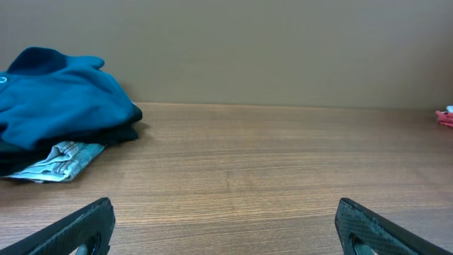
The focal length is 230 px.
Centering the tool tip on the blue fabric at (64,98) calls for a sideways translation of 0.246 meters left.
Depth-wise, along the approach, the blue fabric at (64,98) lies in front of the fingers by 0.256 meters.
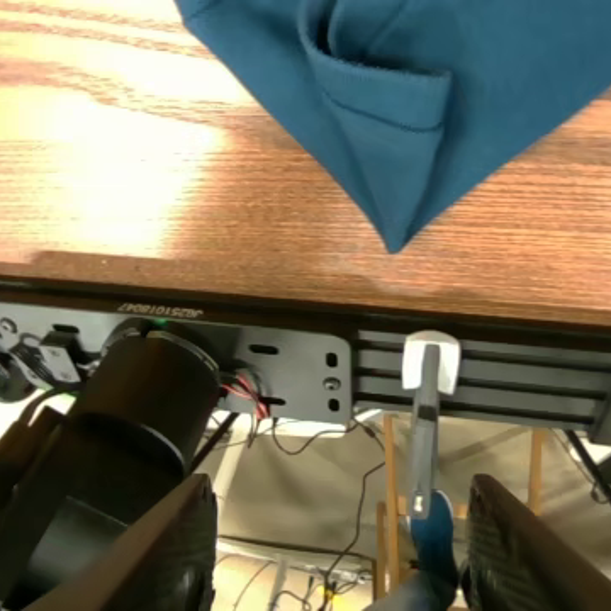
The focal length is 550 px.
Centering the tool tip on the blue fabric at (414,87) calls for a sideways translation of 0.023 meters right.
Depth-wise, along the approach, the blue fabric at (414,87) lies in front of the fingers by 0.120 meters.
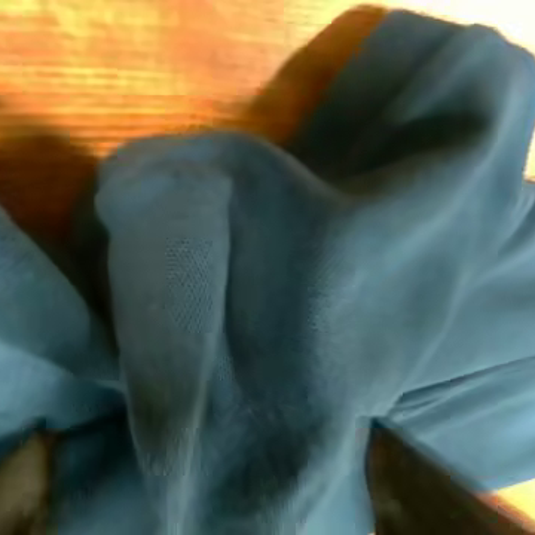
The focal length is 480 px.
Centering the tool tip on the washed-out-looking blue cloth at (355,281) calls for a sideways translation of 0.039 meters right.
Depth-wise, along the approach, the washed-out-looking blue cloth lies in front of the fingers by 0.046 meters.
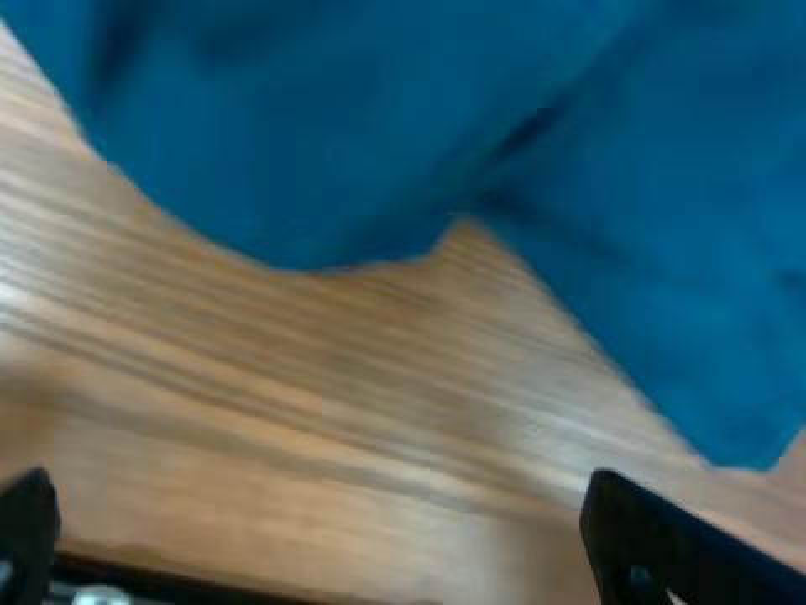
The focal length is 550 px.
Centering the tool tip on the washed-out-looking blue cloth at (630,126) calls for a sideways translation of 0.123 meters right.
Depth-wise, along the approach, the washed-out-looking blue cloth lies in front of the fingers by 0.154 meters.
